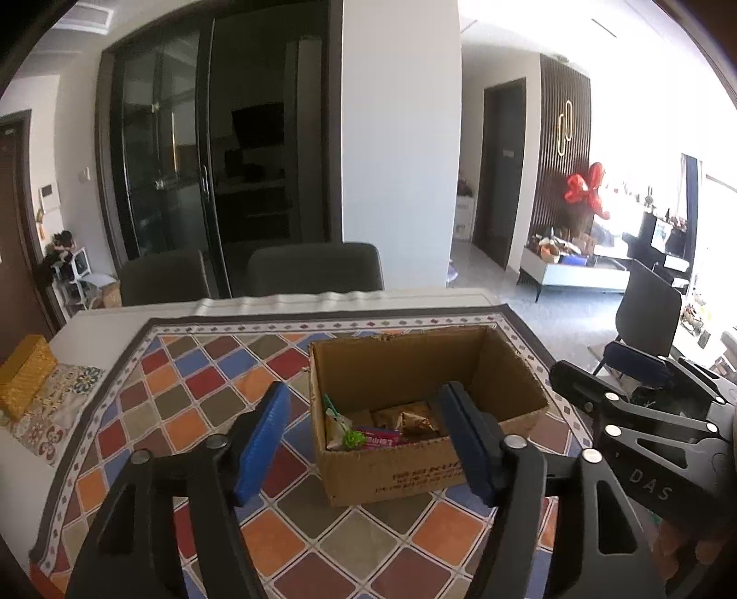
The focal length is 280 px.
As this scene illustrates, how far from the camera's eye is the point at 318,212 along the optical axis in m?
1.498

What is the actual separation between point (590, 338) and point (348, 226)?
2020 millimetres

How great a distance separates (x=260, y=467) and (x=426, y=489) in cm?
27.3

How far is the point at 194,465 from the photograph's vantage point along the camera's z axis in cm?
6.7

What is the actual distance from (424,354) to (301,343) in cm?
29.1

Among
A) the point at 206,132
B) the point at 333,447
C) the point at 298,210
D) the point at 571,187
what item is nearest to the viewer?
the point at 333,447

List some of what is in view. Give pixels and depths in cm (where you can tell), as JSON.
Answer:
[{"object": "yellow box", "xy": [23, 373]}, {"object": "open cardboard box", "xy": [415, 466], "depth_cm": 23.2}, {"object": "colourful diamond-patterned cloth", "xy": [194, 396], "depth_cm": 41.8}, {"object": "green lollipop", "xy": [353, 438], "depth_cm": 30.9}, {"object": "red packet", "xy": [380, 436], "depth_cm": 32.7}]

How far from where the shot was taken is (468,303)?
70.2 centimetres

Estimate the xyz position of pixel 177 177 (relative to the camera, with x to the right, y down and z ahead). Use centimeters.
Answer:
(-109.2, -78.7, 124.0)

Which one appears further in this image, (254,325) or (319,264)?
(319,264)

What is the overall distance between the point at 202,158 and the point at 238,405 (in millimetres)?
1426

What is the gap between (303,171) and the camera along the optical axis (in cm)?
140.4

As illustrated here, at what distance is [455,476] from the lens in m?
0.274

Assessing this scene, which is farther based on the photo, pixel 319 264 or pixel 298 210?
pixel 298 210

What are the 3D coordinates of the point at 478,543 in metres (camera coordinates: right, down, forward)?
(0.132, 0.270, 0.228)

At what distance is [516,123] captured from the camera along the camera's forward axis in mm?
2094

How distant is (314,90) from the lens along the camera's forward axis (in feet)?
3.653

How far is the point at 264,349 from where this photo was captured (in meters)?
0.539
